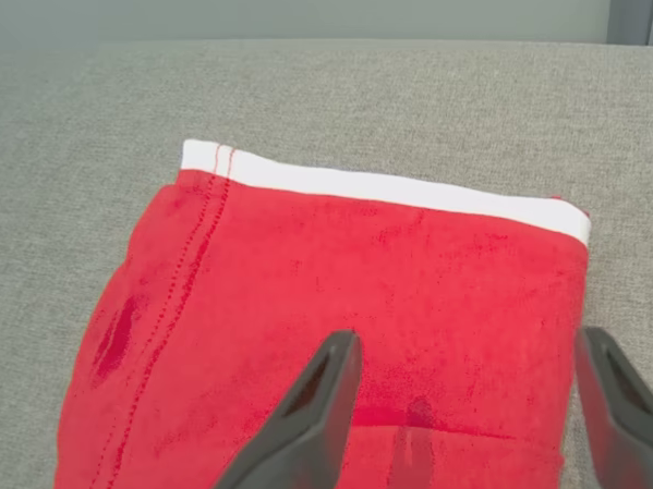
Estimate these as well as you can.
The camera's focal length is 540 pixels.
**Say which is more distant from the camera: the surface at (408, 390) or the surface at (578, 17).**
surface at (578, 17)

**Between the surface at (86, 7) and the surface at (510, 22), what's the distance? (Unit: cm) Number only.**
53.7

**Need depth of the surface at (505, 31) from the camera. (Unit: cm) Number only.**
58.4

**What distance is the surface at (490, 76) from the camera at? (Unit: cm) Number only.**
27.3

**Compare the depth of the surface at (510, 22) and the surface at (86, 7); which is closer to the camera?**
surface at (510, 22)

